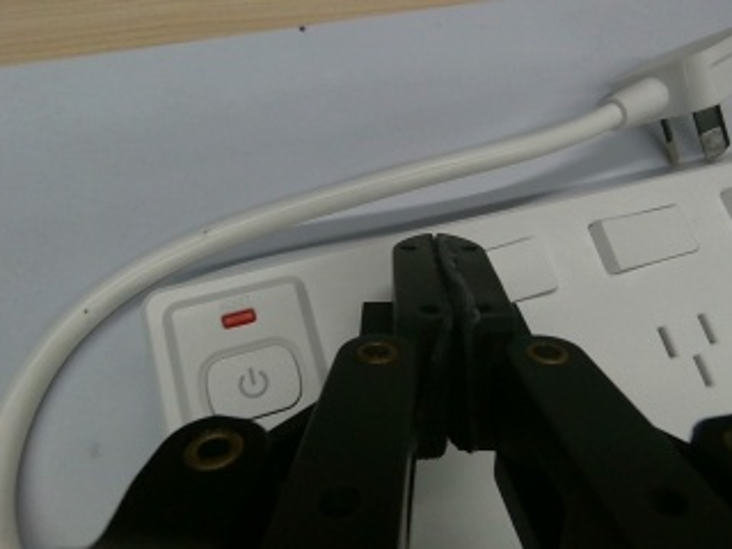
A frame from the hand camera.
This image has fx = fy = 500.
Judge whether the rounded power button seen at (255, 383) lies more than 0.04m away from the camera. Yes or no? Yes.
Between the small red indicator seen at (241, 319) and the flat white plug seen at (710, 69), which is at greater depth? The flat white plug.
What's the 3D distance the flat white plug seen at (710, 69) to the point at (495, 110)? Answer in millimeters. Approximately 61mm.
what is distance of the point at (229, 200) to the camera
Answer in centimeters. Approximately 14.1cm.
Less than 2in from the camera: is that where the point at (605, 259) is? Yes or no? No.
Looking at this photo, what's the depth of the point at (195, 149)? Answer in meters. Approximately 0.144m.
